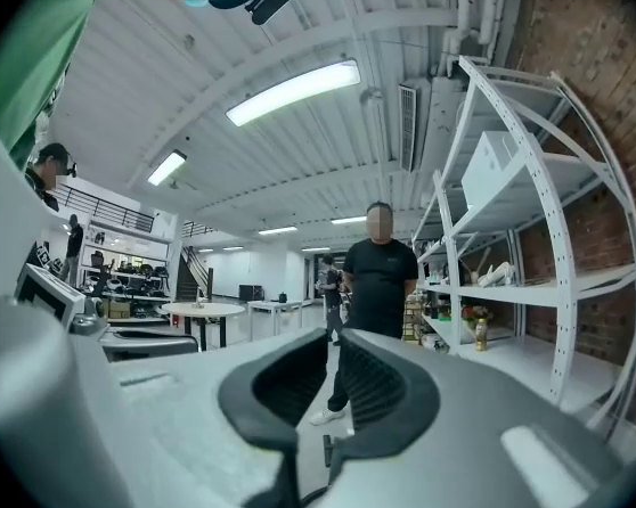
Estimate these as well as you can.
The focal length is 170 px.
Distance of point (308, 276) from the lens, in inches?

232.0 in

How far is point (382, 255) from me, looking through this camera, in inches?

44.3 in

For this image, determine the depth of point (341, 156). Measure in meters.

2.327 m

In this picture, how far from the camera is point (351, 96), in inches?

53.0 in

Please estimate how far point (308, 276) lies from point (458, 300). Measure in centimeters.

510.6 cm

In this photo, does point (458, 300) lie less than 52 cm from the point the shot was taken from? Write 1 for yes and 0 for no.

0

